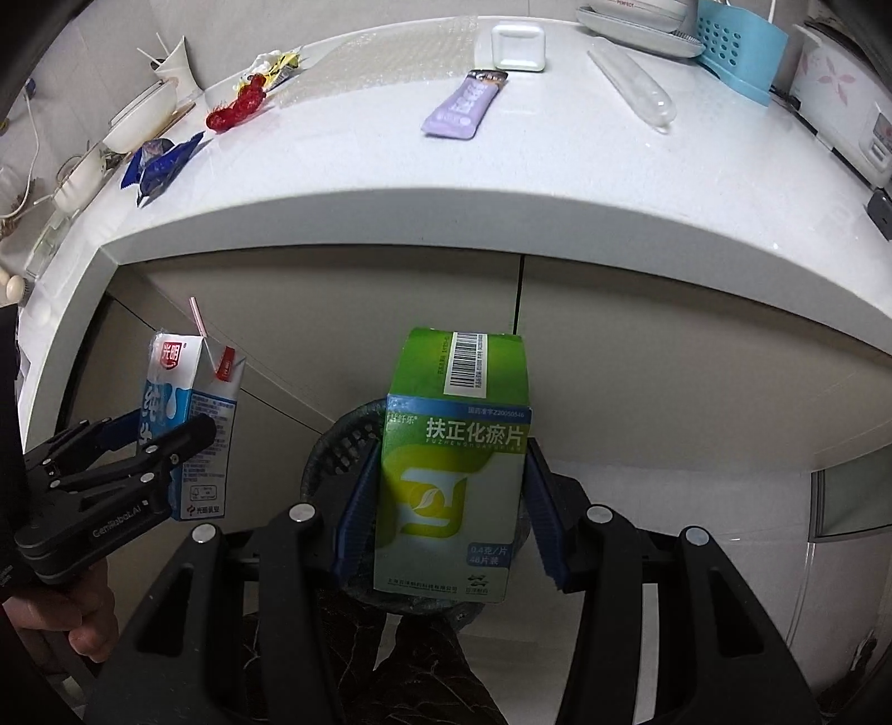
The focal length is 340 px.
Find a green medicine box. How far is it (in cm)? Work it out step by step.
Location: (451, 474)
Endpoints: (380, 462), (523, 474)
Span in pixels = √((523 - 380)² + (474 - 462)²) = 144 px
Physical span ≈ 4.6 cm
Distance from the camera = focal length × physical span / span in pixels = 340 × 4.6 / 144 = 10.9 cm
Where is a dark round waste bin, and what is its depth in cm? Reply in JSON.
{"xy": [346, 440], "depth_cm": 44.4}
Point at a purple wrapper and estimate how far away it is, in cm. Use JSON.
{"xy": [462, 106], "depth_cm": 15.1}
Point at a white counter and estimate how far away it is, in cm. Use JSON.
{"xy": [502, 178], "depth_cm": 12.8}
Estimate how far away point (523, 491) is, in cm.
11.1
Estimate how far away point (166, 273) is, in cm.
26.7
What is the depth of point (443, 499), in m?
0.105
